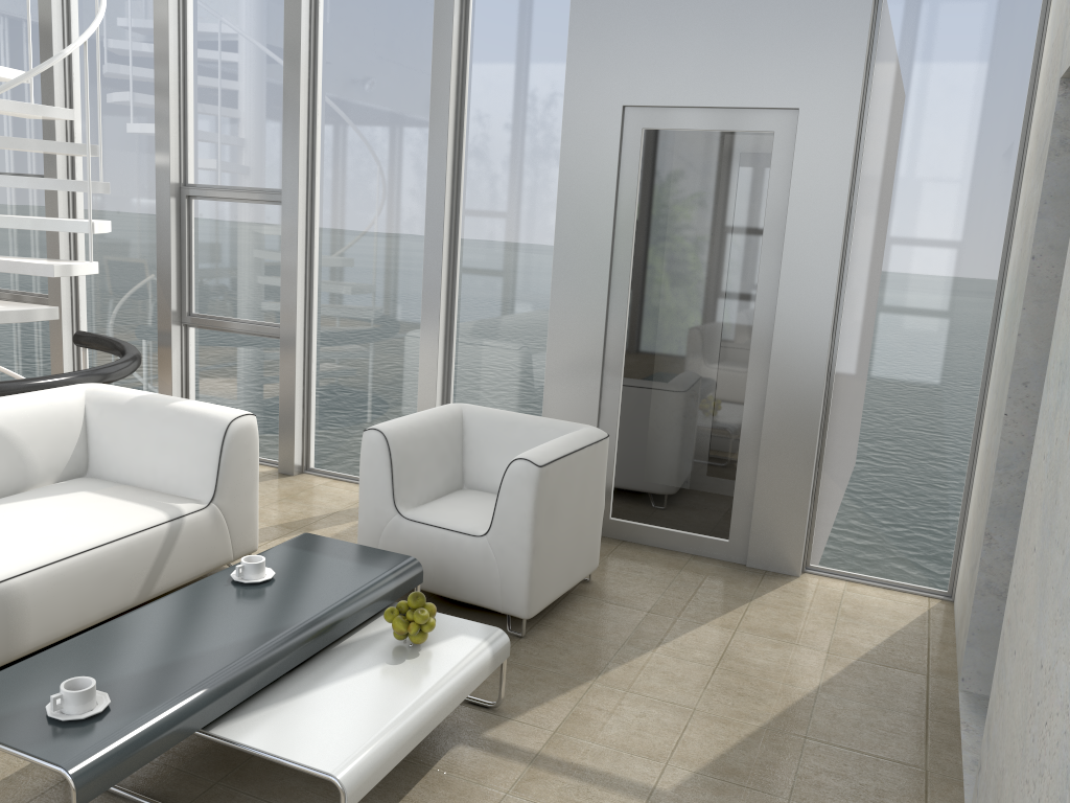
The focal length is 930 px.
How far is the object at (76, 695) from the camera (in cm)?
211.4
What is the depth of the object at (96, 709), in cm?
212.2
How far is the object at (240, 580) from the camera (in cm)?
292.6
